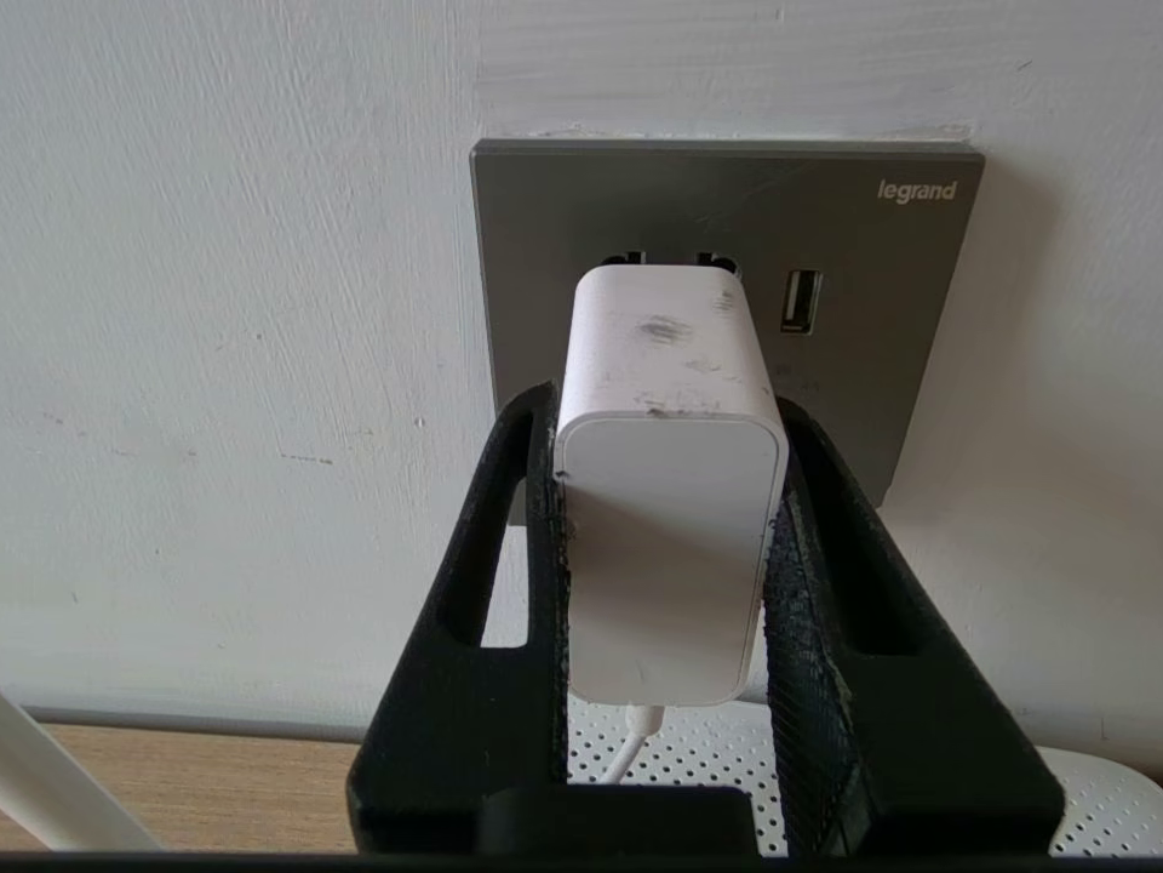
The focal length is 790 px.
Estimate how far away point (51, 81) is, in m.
0.135
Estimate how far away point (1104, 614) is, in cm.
19.6
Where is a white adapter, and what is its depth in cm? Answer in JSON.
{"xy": [670, 547], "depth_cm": 11.1}
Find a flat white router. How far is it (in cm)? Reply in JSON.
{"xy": [1118, 811], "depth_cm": 19.7}
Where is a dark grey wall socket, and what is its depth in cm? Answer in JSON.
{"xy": [877, 302], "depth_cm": 14.0}
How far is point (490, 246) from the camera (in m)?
0.137
